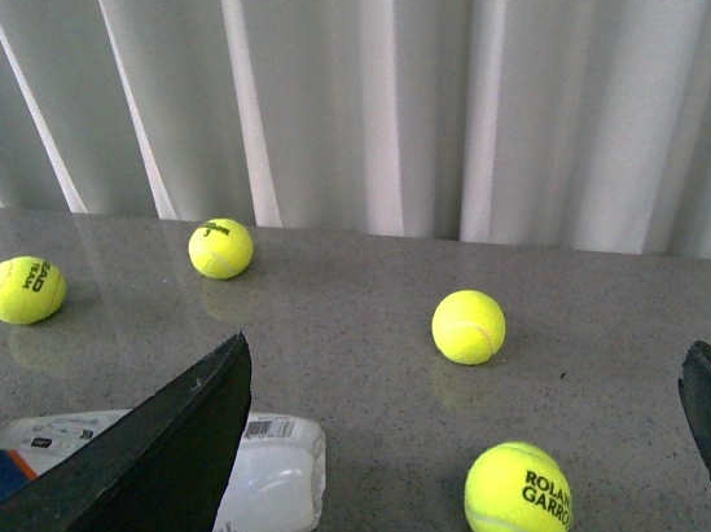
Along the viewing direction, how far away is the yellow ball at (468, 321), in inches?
~17.7 inches

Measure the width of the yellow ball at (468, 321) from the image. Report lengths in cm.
~6.4 centimetres

